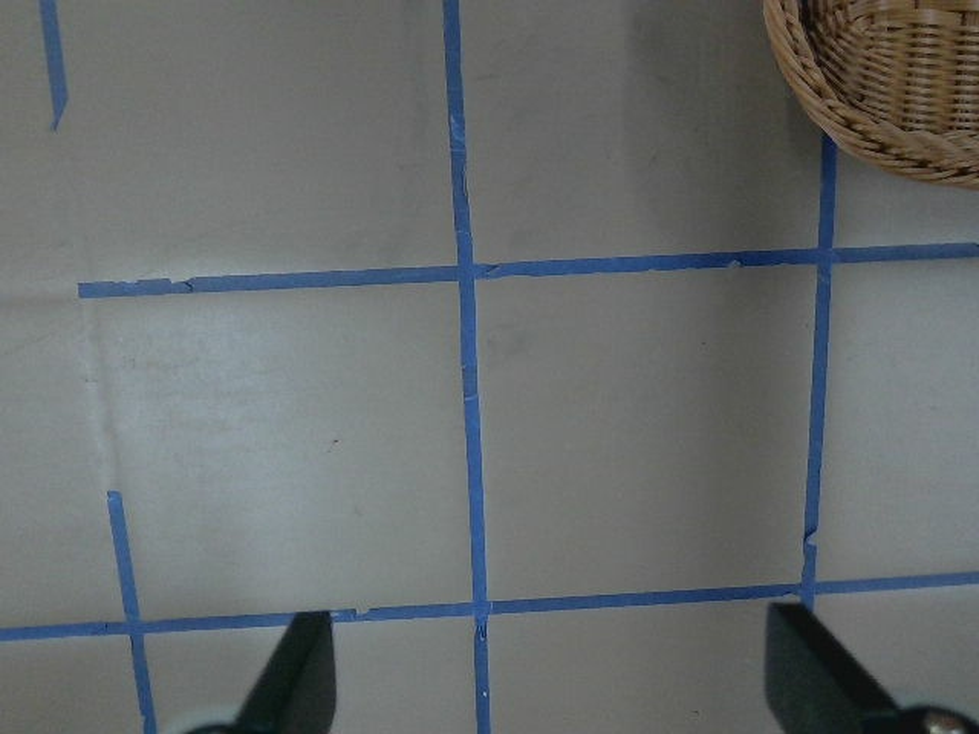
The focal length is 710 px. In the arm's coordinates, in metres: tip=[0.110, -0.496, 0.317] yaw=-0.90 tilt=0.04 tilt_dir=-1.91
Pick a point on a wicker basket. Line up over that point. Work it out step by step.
Wicker basket: pixel (881, 72)
Where the gripper would land: (501, 392)
Gap right in the picture ≈ 0.238 m
Gap up in the picture ≈ 0.198 m
Picture right, in the arm's axes = (cos(yaw), sin(yaw)) = (cos(-0.90), sin(-0.90)) = (0.622, -0.783)
Picture up, in the arm's axes = (-sin(yaw), cos(yaw)) = (0.783, 0.622)
Move = gap right * picture right + gap up * picture up = 0.238 * (0.622, -0.783) + 0.198 * (0.783, 0.622) = (0.303, -0.063) m
New position = tip + move = (0.110, -0.496) + (0.303, -0.063) = (0.413, -0.559) m
Length of the move = sqrt(0.303^2 + (-0.063)^2) = 0.309 m
Already lined up (within 0.02 m)? 0.309 >= 0.02, so no
